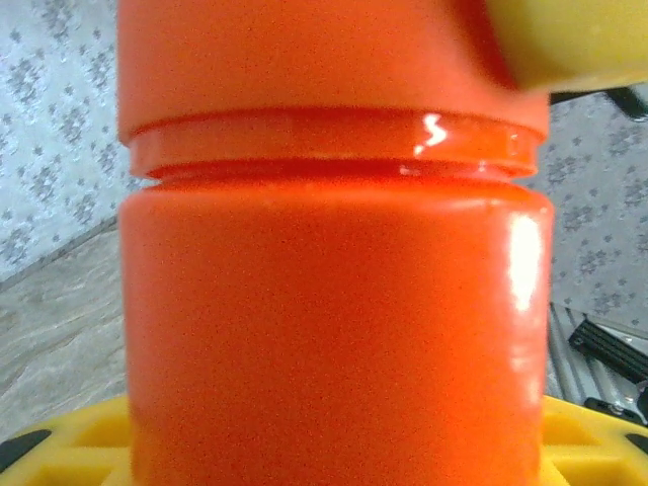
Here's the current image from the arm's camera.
closest to cam between point <45, 137> and point <168, 100>? -> point <168, 100>
Taking 2.3cm as the threshold, is point <276, 466> beyond it from the camera? -> yes
Point <50, 217> closer than 30cm to the lens? -> no
Tell me how far into the scene point <382, 296> sits, measured from the camera. [cm] -> I'd say 4.3cm.
what's the real distance point <382, 296> to point <50, 217>
[cm] -> Somewhere around 63.3cm.
What's the distance to point <338, 439> from the camera position? [cm] -> Approximately 4.5cm.
